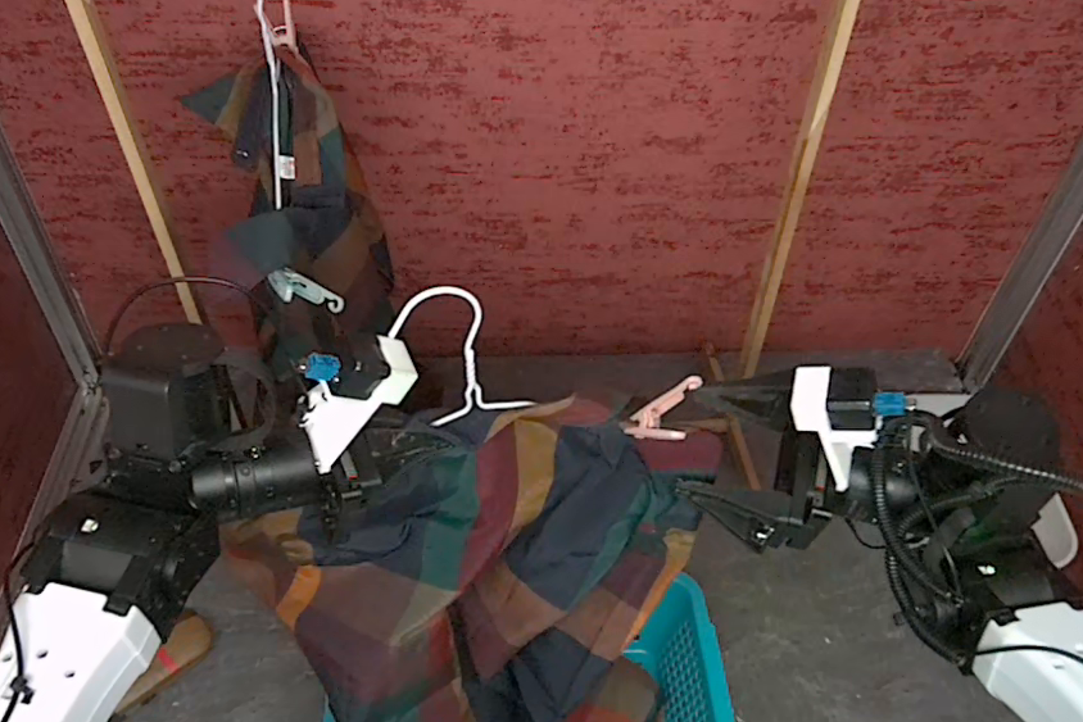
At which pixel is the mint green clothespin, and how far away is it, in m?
(286, 282), 0.698 m
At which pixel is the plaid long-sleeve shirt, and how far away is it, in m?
(467, 607), 0.768 m
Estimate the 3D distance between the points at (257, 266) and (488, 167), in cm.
40.7
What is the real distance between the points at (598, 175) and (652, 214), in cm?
8.5
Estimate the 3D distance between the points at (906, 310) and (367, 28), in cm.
75.6
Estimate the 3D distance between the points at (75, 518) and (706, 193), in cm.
79.4
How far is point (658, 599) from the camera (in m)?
0.709
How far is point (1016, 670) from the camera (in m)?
0.544
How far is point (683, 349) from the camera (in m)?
1.240
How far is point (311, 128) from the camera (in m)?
0.790
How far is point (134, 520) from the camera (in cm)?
50.7
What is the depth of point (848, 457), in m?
0.615
